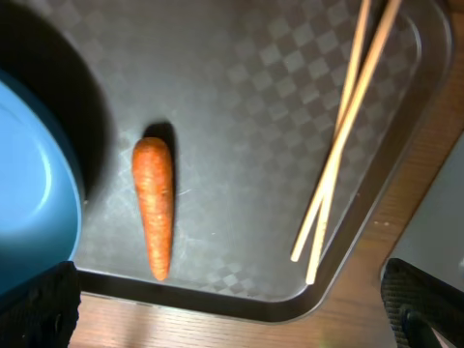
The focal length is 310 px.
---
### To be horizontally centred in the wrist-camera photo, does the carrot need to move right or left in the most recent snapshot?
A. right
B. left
A

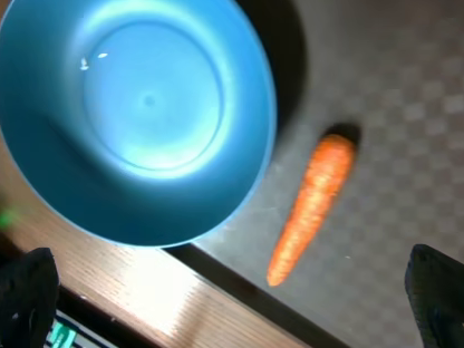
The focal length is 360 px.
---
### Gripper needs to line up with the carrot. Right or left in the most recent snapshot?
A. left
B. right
B

